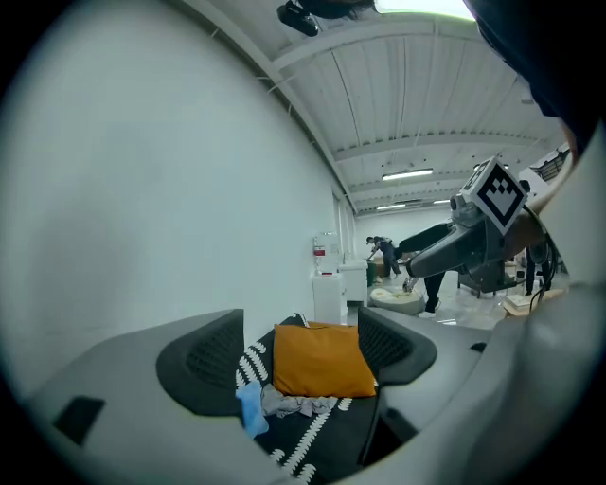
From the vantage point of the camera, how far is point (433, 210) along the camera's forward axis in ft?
12.78

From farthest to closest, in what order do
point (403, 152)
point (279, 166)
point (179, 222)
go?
point (403, 152)
point (279, 166)
point (179, 222)

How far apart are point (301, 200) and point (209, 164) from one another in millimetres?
1054

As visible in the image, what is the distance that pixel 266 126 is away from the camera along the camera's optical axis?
1.08 m

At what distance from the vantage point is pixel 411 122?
166.7cm

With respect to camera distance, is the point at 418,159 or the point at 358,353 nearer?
the point at 358,353

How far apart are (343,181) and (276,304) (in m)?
3.44

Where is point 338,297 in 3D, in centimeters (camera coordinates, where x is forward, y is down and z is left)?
(143.8, 62.3, -39.0)

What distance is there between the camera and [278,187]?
1170mm

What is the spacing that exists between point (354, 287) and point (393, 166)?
9.916 feet

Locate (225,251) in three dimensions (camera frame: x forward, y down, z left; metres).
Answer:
(0.666, 0.060, 0.378)

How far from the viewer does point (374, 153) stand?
2.37 metres

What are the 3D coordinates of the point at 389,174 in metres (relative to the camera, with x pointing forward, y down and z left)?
(2.958, -1.552, -2.104)

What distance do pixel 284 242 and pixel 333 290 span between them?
0.76 meters

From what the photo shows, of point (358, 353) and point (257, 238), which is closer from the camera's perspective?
point (358, 353)

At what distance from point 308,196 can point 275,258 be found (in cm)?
102.0

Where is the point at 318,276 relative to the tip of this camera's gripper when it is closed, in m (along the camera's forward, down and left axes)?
(1.453, 0.356, -0.180)

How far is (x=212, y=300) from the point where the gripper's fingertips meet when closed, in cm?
64.7

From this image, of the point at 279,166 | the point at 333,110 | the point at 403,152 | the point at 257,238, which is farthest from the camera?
the point at 403,152

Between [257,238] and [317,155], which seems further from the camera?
[317,155]

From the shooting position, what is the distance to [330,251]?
157.7 cm

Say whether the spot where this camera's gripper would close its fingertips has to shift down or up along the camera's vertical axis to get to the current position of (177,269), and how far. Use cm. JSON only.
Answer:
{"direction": "down", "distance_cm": 6.3}

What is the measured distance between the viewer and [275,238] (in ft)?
3.44

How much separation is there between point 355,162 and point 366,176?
84.9 cm

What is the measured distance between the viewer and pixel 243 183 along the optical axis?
820mm

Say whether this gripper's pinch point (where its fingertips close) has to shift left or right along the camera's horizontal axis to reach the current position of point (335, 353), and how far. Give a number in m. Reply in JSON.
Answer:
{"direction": "right", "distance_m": 0.165}

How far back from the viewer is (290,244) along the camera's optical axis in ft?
4.03
